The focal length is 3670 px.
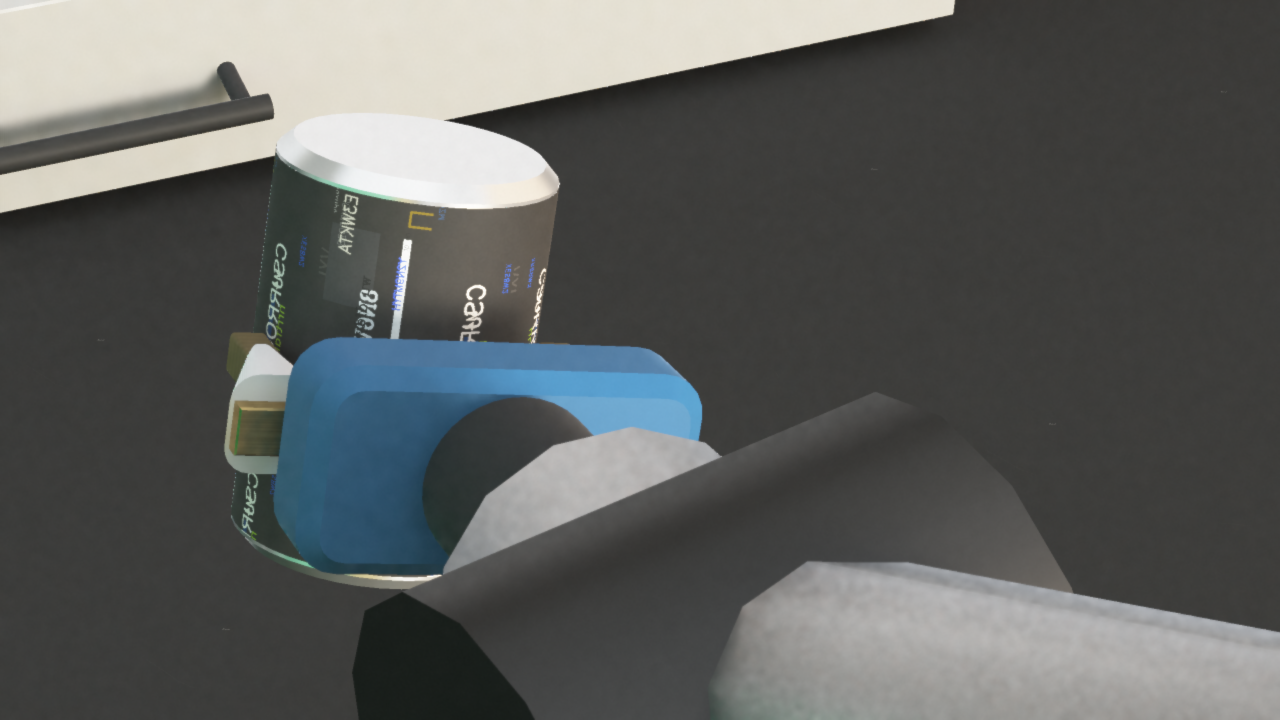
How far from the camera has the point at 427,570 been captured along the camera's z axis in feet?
2.90

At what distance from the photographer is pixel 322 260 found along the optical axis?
0.93 m

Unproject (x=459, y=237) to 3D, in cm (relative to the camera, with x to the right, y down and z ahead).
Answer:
(-4.5, -3.1, 92.3)

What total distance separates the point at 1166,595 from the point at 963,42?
359 millimetres

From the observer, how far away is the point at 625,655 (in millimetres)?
698

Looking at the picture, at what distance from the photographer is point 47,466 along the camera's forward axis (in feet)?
4.75

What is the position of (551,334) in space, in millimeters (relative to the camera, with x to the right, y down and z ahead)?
(-37, -11, 1520)

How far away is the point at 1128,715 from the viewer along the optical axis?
0.62 metres

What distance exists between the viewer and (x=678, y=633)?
70.3 centimetres

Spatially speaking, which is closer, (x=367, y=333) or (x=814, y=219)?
(x=367, y=333)

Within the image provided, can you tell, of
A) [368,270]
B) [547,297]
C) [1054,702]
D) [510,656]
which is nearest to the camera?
[1054,702]

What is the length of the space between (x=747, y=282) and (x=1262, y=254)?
225mm

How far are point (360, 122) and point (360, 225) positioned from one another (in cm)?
5.5

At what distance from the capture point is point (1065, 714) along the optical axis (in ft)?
2.07

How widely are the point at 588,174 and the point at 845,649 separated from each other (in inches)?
36.67

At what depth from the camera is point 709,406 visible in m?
1.49

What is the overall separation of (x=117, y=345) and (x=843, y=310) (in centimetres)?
30.2

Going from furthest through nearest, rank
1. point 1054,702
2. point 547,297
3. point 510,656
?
point 547,297
point 510,656
point 1054,702

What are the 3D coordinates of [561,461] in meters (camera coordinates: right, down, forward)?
(-0.017, 0.022, 0.791)

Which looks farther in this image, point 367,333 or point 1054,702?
point 367,333

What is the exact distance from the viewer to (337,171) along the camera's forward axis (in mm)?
923

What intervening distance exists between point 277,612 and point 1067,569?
0.31m

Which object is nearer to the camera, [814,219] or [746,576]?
[746,576]
